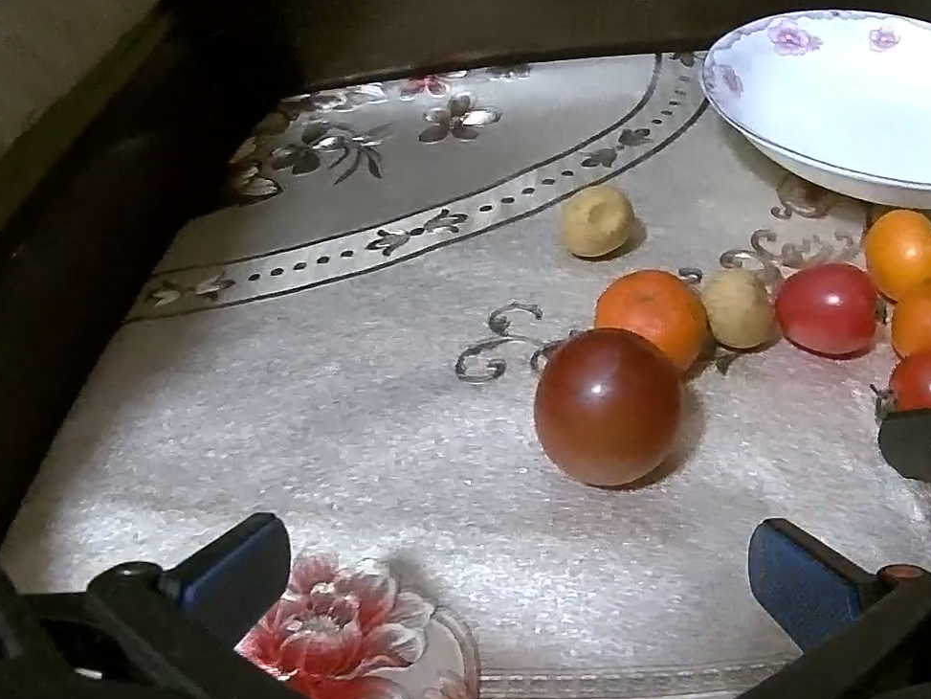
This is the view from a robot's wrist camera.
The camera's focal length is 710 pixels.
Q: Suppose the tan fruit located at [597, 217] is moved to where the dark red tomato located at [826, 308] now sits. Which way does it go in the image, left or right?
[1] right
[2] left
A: 1
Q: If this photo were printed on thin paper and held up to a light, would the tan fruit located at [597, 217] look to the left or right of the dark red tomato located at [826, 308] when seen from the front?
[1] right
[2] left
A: 2
